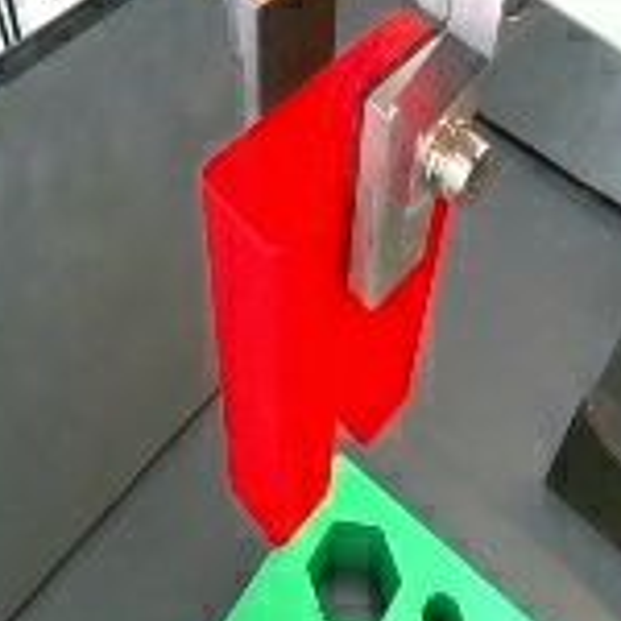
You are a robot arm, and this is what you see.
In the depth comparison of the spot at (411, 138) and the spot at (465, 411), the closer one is the spot at (411, 138).
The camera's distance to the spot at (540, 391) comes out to 49.4cm.
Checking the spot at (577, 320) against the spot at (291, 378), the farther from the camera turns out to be the spot at (577, 320).
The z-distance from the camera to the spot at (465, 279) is 54.8cm.
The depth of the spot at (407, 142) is 11.5cm.
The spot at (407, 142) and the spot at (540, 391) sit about 41.6cm from each other.
